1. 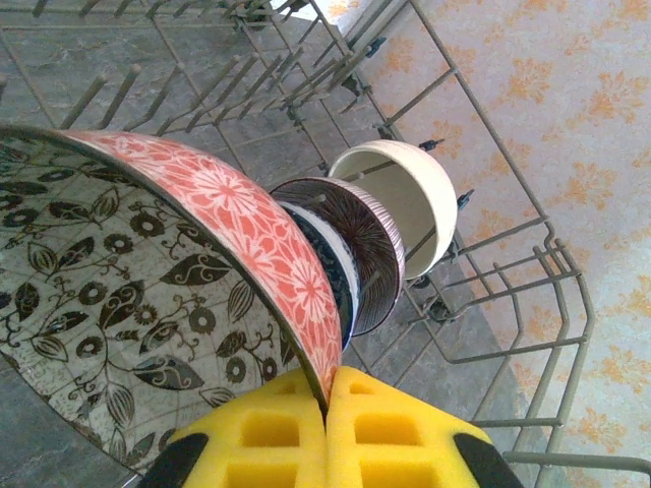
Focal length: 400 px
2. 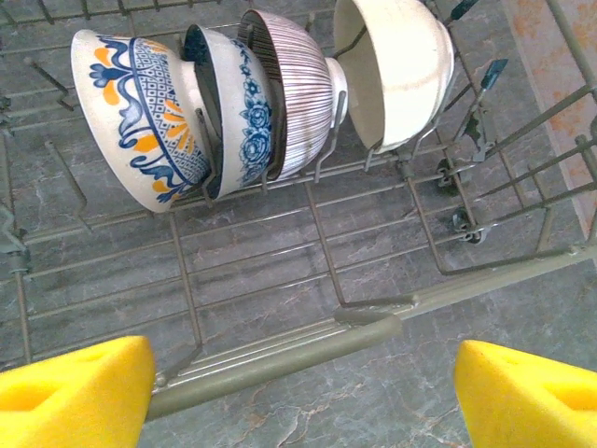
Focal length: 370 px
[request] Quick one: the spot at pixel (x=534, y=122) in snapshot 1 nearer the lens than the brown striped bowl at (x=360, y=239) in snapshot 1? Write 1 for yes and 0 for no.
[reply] 0
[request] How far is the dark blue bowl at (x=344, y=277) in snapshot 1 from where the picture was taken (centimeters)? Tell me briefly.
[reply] Estimated at 21.1 cm.
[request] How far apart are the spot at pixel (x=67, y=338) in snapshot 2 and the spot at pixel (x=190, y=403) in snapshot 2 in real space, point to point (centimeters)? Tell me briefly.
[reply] Roughly 23.8 cm.
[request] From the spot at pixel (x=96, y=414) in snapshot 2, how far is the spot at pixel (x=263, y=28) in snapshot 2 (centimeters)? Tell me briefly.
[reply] That's roughly 21.8 cm.
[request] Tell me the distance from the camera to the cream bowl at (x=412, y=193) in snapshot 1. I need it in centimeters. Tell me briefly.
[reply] It's roughly 29.3 cm from the lens.
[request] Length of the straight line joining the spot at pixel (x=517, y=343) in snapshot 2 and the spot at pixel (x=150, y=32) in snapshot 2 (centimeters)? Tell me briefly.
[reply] My estimate is 45.3 cm.
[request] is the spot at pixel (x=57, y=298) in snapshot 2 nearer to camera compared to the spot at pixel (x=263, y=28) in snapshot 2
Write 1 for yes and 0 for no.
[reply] 0
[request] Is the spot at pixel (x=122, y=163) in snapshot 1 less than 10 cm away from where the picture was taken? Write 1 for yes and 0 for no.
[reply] 1
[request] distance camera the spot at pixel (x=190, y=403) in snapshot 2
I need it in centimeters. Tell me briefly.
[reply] It's roughly 9.5 cm from the lens.
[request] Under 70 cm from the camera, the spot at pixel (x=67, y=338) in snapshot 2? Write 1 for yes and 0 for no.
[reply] 1
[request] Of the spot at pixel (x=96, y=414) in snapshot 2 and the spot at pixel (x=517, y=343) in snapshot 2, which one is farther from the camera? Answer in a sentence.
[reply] The farther one is the spot at pixel (x=517, y=343) in snapshot 2.
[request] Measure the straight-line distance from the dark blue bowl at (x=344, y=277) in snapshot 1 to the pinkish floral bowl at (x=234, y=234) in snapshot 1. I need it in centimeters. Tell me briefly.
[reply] It's about 14.1 cm.
